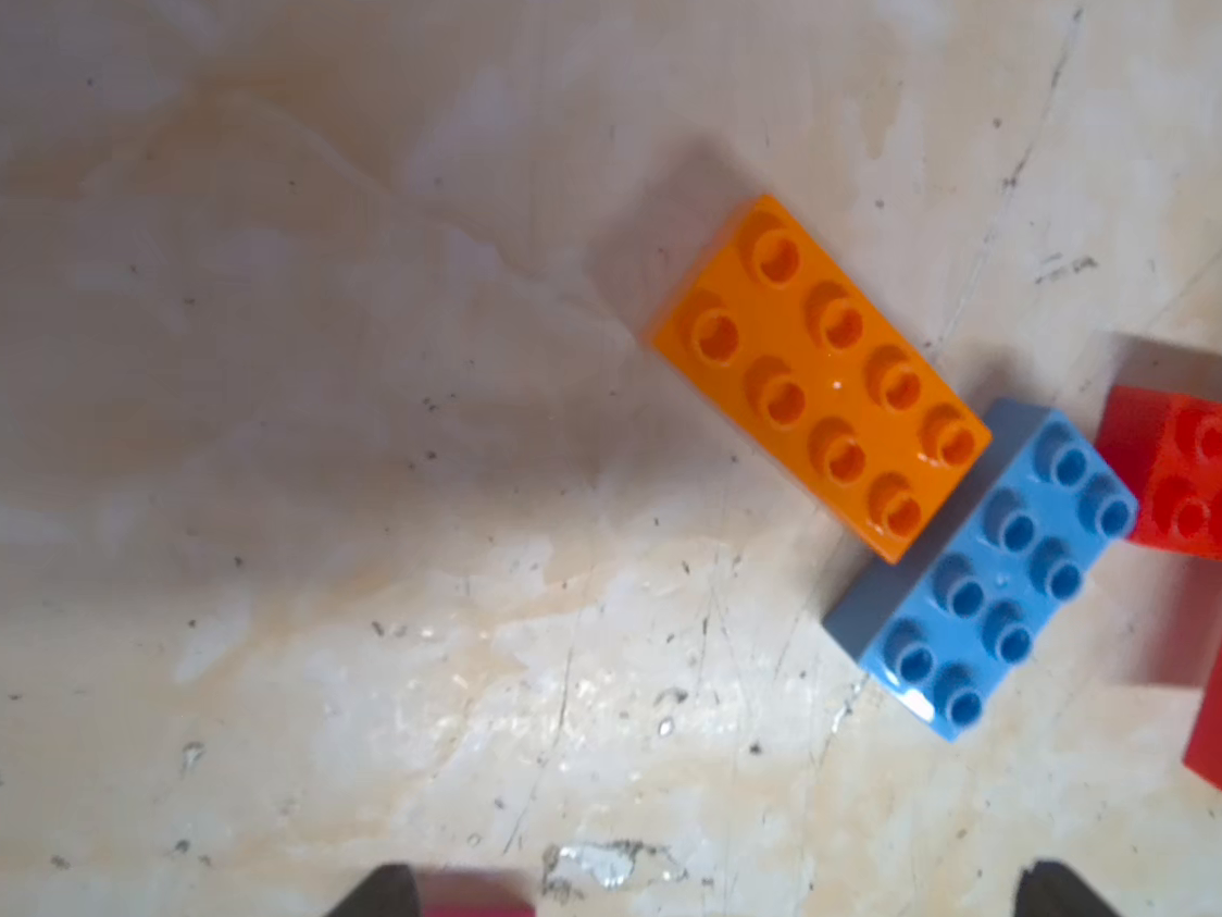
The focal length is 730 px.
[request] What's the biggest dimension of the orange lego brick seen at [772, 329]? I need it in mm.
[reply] 64 millimetres
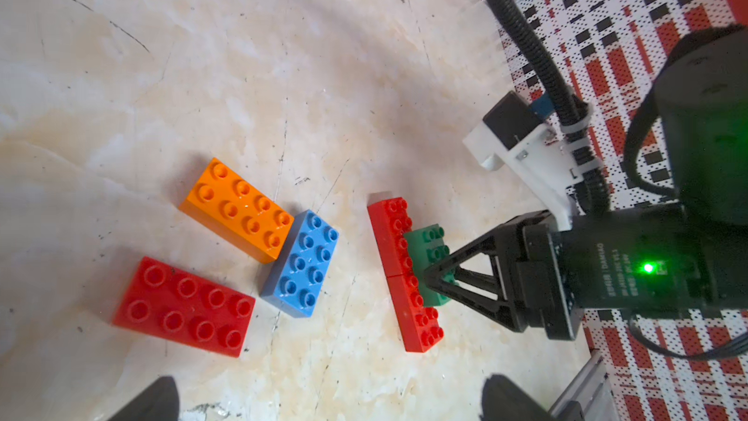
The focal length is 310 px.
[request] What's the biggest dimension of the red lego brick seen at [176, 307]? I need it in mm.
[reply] 61 millimetres
